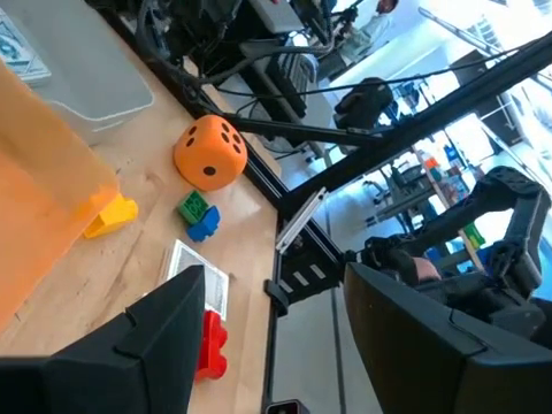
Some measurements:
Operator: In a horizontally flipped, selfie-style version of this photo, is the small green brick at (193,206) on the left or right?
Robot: right
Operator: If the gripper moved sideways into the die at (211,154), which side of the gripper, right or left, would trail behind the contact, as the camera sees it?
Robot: right
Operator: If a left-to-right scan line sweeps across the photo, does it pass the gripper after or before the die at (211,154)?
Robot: after
